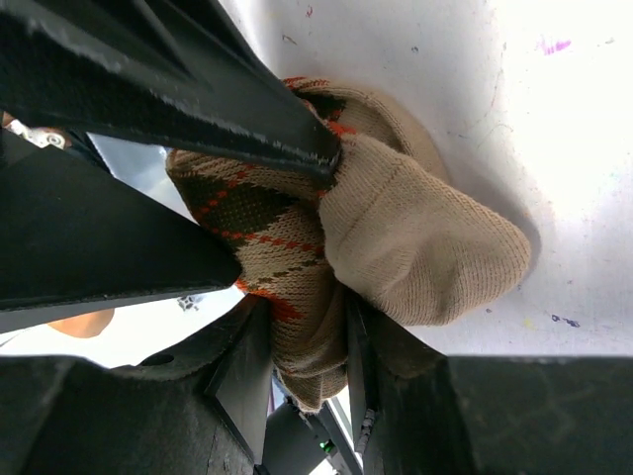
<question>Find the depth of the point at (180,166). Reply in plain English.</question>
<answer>The point at (180,166) appears at a camera distance of 11.3 cm.</answer>
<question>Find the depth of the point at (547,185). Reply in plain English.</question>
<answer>The point at (547,185) appears at a camera distance of 7.9 cm.</answer>
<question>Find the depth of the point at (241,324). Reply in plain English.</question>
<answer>The point at (241,324) appears at a camera distance of 9.6 cm.</answer>
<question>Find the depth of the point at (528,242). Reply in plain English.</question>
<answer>The point at (528,242) appears at a camera distance of 8.8 cm.</answer>
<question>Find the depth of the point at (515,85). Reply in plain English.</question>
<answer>The point at (515,85) appears at a camera distance of 7.3 cm.</answer>
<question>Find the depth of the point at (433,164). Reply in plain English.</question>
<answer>The point at (433,164) appears at a camera distance of 9.6 cm.</answer>
